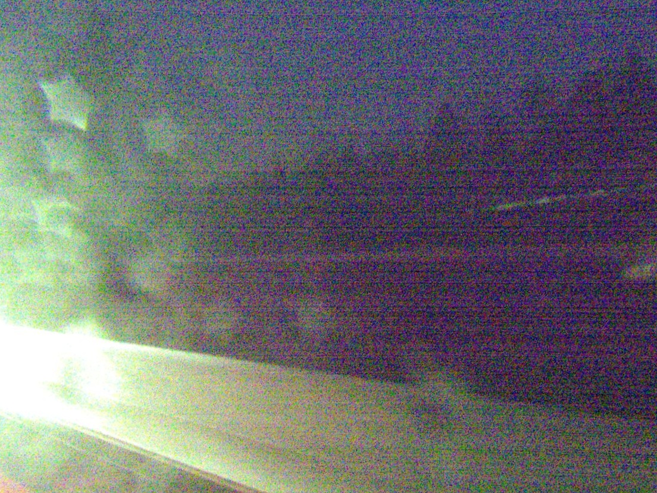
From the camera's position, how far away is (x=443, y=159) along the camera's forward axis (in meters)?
50.3

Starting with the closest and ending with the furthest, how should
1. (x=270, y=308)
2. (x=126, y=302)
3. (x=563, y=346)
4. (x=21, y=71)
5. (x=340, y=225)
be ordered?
1. (x=21, y=71)
2. (x=563, y=346)
3. (x=270, y=308)
4. (x=340, y=225)
5. (x=126, y=302)

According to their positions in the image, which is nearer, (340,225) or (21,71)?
(21,71)

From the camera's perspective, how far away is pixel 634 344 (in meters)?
3.04

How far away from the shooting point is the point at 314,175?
74.4 m

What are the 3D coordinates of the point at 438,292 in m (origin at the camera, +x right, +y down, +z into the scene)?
(0.82, 0.33, 4.41)

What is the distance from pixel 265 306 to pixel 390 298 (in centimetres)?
123

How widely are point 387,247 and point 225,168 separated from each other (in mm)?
3047

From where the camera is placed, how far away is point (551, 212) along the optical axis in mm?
46165

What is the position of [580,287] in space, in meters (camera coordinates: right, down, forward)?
(1.63, 0.26, 3.81)

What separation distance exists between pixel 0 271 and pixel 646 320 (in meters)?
11.9

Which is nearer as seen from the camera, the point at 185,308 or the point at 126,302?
the point at 185,308

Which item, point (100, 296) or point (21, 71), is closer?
point (21, 71)

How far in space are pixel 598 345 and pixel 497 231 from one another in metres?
1.65

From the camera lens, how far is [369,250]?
558 cm

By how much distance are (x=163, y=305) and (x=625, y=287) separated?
4.56 metres

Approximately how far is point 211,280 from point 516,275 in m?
3.48

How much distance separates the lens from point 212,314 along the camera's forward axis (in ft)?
18.6

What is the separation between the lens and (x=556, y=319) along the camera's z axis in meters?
3.62

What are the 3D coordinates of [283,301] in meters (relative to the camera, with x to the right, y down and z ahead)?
(-0.40, 0.48, 5.30)

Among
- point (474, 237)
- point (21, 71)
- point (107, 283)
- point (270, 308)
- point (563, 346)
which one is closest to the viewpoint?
point (21, 71)

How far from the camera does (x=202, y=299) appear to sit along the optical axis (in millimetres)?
6027

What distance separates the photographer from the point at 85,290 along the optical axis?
826 centimetres
